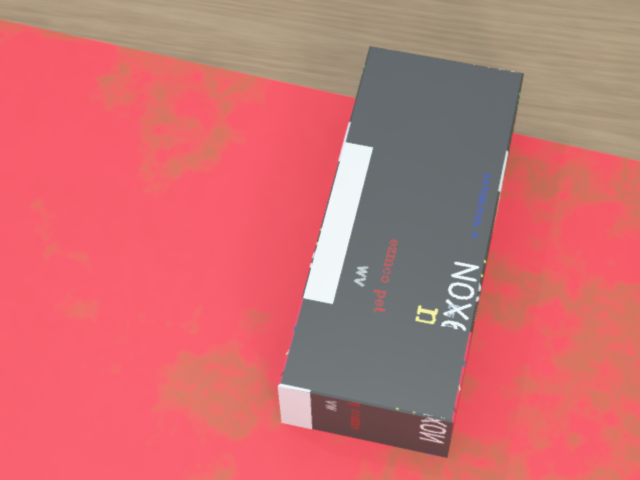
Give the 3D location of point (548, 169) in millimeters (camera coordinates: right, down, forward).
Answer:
(101, -31, 632)

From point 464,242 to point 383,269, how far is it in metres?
0.04

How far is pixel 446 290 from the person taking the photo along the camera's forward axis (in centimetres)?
56.1

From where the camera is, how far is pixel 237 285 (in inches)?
23.87

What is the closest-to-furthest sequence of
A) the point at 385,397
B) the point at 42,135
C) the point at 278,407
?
the point at 385,397, the point at 278,407, the point at 42,135

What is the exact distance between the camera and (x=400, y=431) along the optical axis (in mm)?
553

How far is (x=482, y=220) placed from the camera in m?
0.58

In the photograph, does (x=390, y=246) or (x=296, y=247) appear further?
(x=296, y=247)

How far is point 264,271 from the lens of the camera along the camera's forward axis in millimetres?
609

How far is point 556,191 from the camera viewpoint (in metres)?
0.63

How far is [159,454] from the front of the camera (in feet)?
1.87

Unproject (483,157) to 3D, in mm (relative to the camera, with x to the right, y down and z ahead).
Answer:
(68, -34, 591)

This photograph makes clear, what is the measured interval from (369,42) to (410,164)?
0.339 feet

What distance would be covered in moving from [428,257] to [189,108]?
0.15 m

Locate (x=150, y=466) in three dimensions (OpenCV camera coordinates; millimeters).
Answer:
(-67, 90, 567)

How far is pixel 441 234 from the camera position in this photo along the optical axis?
57.3 cm

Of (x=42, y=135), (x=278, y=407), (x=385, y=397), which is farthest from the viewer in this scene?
(x=42, y=135)

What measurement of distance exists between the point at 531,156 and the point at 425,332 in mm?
123

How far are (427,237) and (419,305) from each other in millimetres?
31

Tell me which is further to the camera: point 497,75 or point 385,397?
point 497,75

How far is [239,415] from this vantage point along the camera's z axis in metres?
0.58

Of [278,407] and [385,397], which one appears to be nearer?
[385,397]

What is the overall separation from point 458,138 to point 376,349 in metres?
0.10
